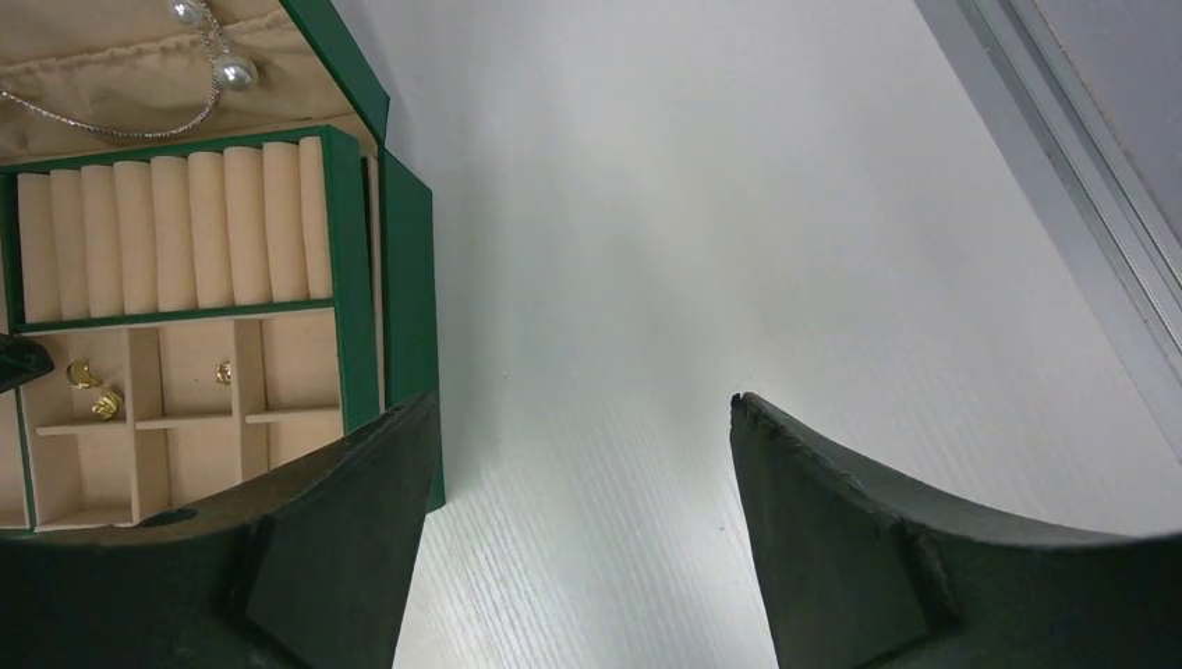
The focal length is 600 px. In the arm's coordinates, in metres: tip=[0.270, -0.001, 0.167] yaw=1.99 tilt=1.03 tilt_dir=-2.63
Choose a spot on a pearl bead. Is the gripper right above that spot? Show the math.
Pearl bead: pixel (236, 70)
Going straight down, the gripper lands at: (629, 412)
Offset right in the image: about -0.151 m
Offset up in the image: about 0.135 m
Image right, in the arm's axes = (cos(yaw), sin(yaw)) = (cos(1.99), sin(1.99)) = (-0.407, 0.913)
Image up, in the arm's axes = (-sin(yaw), cos(yaw)) = (-0.913, -0.407)
Move = offset right * image right + offset up * image up = -0.151 * (-0.407, 0.913) + 0.135 * (-0.913, -0.407) = (-0.062, -0.193) m
Goal = tip + move = (0.270, -0.001) + (-0.062, -0.193) = (0.208, -0.194) m
Length of the move = sqrt((-0.062)^2 + (-0.193)^2) = 0.203 m
Lined up (within 0.02 m)? 0.203 >= 0.02, so no
